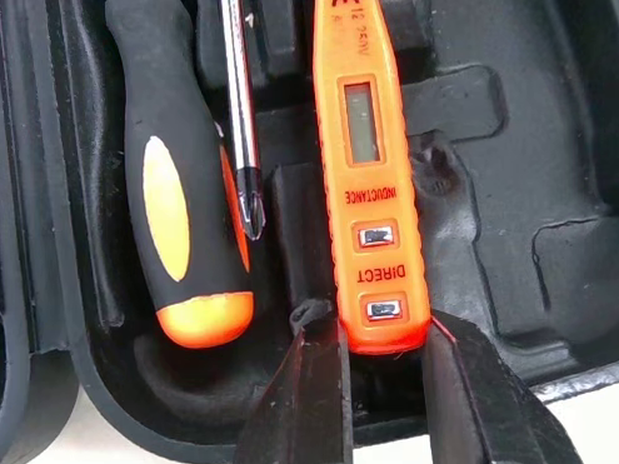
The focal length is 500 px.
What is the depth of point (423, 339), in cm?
9.3
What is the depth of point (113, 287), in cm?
10.3
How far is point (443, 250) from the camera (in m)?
0.103
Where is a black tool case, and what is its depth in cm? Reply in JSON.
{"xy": [569, 131], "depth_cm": 11.9}
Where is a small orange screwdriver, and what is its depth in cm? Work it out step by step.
Location: (180, 178)
Opposite edges: (127, 180), (226, 160)
Apparent size = √((226 − 127)² + (180 − 160)²) = 101 px
Real size ≈ 2.1 cm
Depth = focal length × real size / apparent size = 500 × 2.1 / 101 = 10.4 cm
